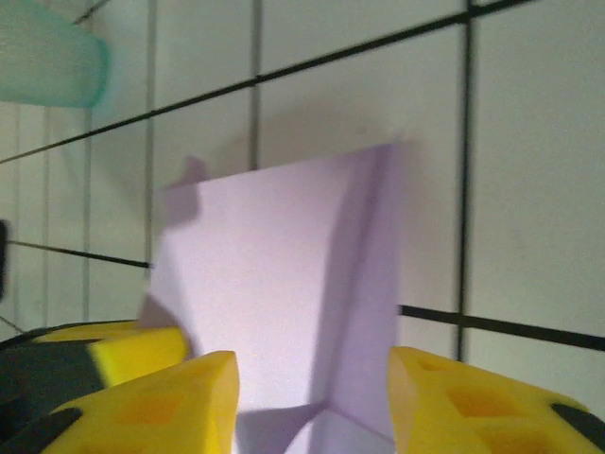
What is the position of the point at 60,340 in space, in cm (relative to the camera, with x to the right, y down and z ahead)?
(-10.4, 4.7, 15.9)

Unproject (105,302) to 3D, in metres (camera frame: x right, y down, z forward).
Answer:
(-0.153, 0.055, 0.289)

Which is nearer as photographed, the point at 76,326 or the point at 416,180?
the point at 416,180

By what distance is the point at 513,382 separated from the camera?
0.070m

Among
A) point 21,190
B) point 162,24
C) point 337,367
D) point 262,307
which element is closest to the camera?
point 337,367

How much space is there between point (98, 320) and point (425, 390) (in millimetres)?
296

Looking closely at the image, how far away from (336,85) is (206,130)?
0.086 metres

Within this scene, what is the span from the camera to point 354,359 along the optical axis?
0.487 feet

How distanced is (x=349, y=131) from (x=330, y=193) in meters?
0.026

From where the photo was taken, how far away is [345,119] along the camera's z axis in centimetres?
15.1

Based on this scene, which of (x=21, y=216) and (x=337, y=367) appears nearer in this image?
(x=337, y=367)

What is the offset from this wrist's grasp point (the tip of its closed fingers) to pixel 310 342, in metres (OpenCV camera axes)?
(0.002, 0.014, 0.069)

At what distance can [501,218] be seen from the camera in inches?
4.53

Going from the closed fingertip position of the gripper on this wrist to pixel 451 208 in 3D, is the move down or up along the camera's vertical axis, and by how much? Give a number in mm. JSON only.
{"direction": "up", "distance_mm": 42}

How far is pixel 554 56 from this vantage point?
0.106 m

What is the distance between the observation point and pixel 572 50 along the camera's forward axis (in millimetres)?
104

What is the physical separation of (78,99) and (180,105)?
115 millimetres

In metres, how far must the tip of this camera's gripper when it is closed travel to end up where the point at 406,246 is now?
0.062

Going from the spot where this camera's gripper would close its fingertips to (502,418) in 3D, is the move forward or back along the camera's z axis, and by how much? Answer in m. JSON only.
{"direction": "back", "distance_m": 0.034}

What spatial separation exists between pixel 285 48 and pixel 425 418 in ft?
0.525

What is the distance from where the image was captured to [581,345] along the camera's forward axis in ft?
0.337

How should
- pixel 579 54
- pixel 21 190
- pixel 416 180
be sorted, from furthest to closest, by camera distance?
1. pixel 21 190
2. pixel 416 180
3. pixel 579 54

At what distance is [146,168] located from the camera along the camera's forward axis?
9.81 inches

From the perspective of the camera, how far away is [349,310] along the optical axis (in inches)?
5.90

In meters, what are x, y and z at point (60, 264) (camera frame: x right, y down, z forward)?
(-0.228, 0.031, 0.348)

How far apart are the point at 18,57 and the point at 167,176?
122 mm

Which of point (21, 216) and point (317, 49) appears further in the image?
point (21, 216)
